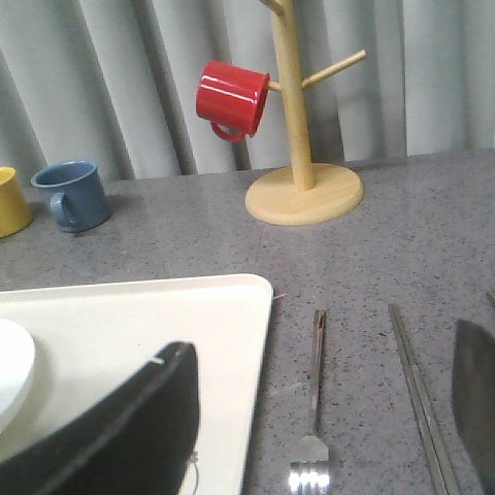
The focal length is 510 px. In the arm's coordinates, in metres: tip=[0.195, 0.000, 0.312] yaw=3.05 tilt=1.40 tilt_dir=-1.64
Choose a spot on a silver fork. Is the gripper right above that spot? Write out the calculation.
Silver fork: pixel (308, 466)
Going straight down, the gripper lands: below the image
Offset right in the image ≈ -0.041 m
Offset up in the image ≈ 0.119 m
Image right, in the arm's axes = (cos(yaw), sin(yaw)) = (cos(3.05), sin(3.05)) = (-0.996, 0.091)
Image up, in the arm's axes = (-sin(yaw), cos(yaw)) = (-0.091, -0.996)
Move = offset right × image right + offset up × image up = -0.041 × (-0.996, 0.091) + 0.119 × (-0.091, -0.996) = (0.030, -0.122) m
Target = tip + move = (0.195, 0.000) + (0.030, -0.122) = (0.225, -0.122) m
Distance to move = √(0.030² + (-0.122)²) = 0.126 m
Lined up (within 0.02 m)? 0.126 ≥ 0.02, so no
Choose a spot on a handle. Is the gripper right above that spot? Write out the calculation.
Handle: pixel (320, 314)
Going straight down, the gripper lands: below the image
Offset right in the image ≈ -0.033 m
Offset up in the image ≈ 0.263 m
Image right, in the arm's axes = (cos(yaw), sin(yaw)) = (cos(3.05), sin(3.05)) = (-0.996, 0.091)
Image up, in the arm's axes = (-sin(yaw), cos(yaw)) = (-0.091, -0.996)
Move = offset right × image right + offset up × image up = -0.033 × (-0.996, 0.091) + 0.263 × (-0.091, -0.996) = (0.009, -0.265) m
Target = tip + move = (0.195, 0.000) + (0.009, -0.265) = (0.204, -0.265) m
Distance to move = √(0.009² + (-0.265)²) = 0.265 m
Lined up (within 0.02 m)? 0.265 ≥ 0.02, so no
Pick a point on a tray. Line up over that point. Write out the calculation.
Tray: pixel (96, 334)
Going straight down, the gripper lands: below the image
Offset right in the image ≈ -0.231 m
Offset up in the image ≈ 0.258 m
Image right, in the arm's axes = (cos(yaw), sin(yaw)) = (cos(3.05), sin(3.05)) = (-0.996, 0.091)
Image up, in the arm's axes = (-sin(yaw), cos(yaw)) = (-0.091, -0.996)
Move = offset right × image right + offset up × image up = -0.231 × (-0.996, 0.091) + 0.258 × (-0.091, -0.996) = (0.207, -0.278) m
Target = tip + move = (0.195, 0.000) + (0.207, -0.278) = (0.402, -0.278) m
Distance to move = √(0.207² + (-0.278)²) = 0.347 m
Already lined up (within 0.02 m)? 0.347 ≥ 0.02, so no
